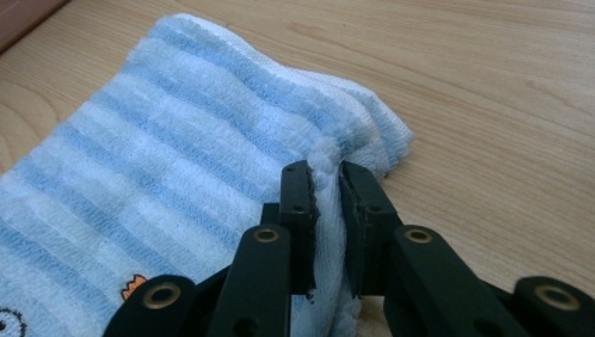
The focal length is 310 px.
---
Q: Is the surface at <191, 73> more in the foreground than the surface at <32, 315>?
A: no
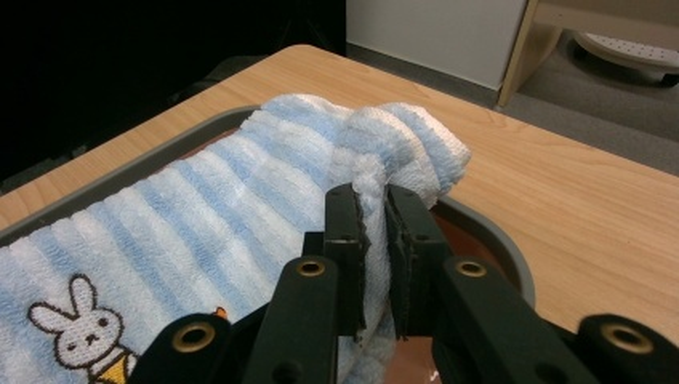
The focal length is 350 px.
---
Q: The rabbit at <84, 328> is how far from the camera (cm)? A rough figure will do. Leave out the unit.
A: 9
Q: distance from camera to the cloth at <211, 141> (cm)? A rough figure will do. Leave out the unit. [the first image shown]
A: 10
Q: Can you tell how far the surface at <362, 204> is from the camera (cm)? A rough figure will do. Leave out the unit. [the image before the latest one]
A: 7
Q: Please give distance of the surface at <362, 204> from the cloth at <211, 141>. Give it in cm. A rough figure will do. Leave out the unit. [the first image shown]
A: 5
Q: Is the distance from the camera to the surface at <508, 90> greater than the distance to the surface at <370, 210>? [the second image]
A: yes
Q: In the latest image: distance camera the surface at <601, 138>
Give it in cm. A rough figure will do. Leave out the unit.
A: 116
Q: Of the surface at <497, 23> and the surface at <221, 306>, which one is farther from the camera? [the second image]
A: surface at <497, 23>
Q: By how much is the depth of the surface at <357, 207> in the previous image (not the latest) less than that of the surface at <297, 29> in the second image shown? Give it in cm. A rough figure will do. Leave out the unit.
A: 122
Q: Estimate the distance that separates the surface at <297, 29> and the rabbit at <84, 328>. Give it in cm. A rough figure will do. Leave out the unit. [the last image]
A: 137
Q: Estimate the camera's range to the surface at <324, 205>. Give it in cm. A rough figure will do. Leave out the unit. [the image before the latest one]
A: 8
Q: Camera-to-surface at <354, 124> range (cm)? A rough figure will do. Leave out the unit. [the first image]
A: 9
